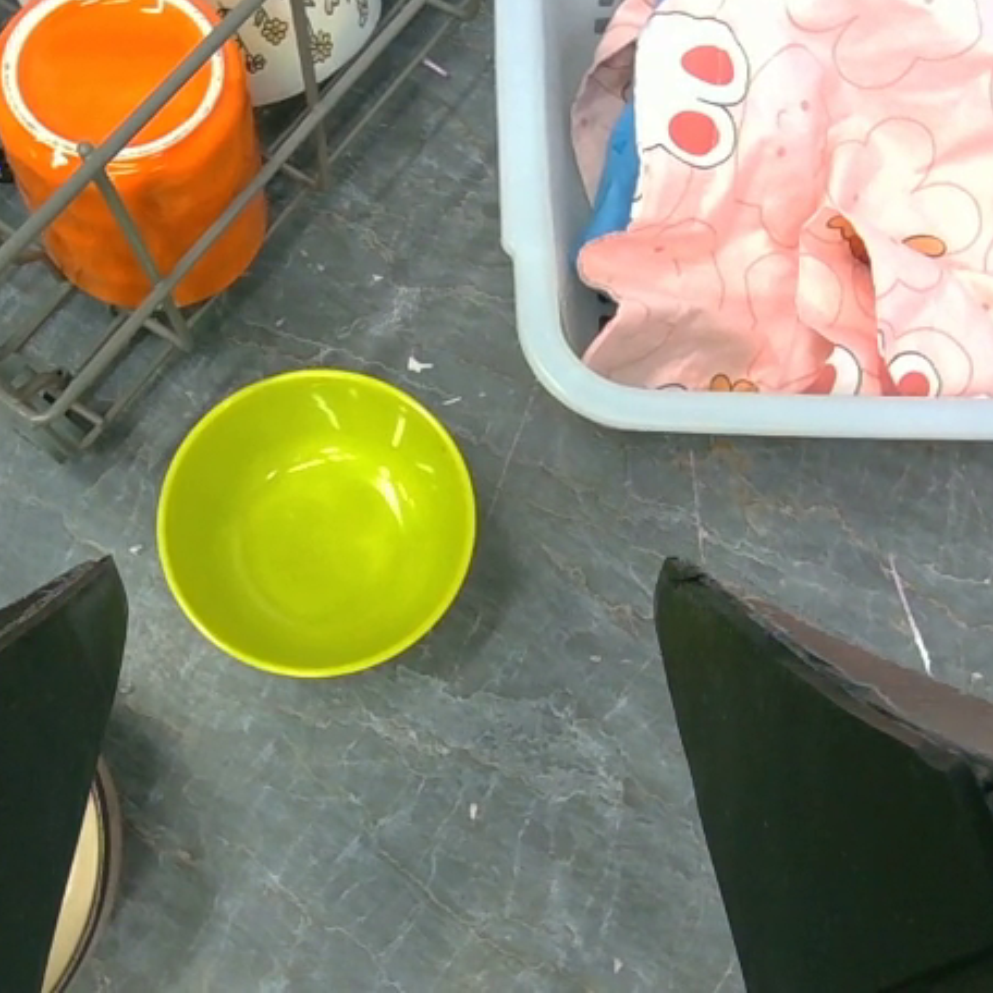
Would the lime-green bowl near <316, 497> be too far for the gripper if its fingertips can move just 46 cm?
Nope
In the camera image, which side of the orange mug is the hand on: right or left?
right
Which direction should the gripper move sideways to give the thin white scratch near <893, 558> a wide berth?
left
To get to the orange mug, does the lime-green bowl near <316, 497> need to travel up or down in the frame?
up
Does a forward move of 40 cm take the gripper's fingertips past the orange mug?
Yep
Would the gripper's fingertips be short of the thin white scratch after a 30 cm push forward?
Nope
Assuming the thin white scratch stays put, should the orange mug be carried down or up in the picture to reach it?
down
